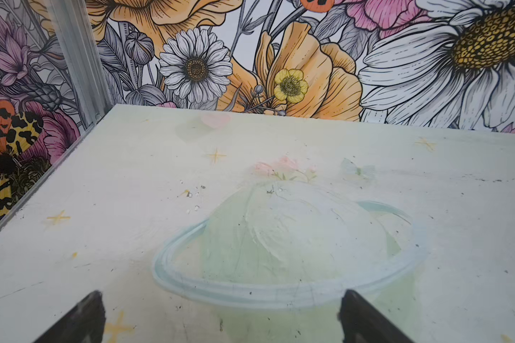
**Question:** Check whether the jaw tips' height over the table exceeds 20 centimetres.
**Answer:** no

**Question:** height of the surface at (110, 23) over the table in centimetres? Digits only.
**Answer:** 12.9

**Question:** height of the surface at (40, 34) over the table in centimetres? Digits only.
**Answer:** 12.7

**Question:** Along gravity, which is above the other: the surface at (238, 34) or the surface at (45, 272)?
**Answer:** surface at (238, 34)

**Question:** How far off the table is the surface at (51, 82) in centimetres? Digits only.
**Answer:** 6.7

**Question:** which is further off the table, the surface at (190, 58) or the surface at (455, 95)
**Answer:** surface at (190, 58)

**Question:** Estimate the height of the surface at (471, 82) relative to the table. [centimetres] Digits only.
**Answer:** 7.4

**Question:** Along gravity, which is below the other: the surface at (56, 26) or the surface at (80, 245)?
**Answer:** surface at (80, 245)

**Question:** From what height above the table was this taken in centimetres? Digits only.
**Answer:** 21.2

